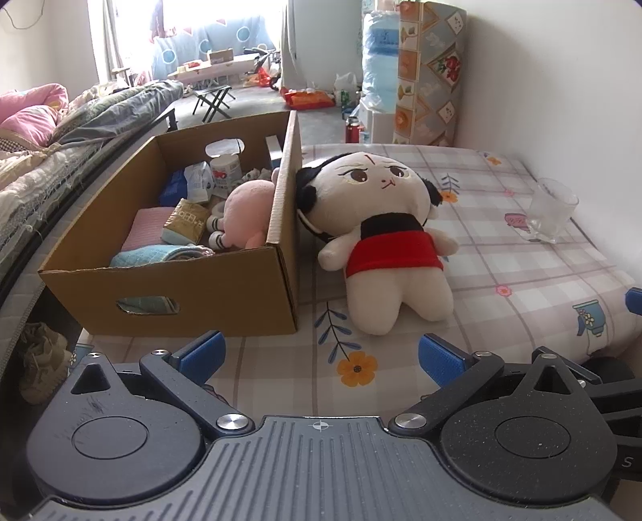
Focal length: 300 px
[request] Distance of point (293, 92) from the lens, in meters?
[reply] 2.117 m
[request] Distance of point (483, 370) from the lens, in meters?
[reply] 0.081 m
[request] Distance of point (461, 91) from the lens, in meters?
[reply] 0.759 m
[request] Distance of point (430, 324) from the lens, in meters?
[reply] 0.268 m
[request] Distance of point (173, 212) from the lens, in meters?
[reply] 0.372 m
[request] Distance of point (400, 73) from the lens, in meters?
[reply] 0.750 m
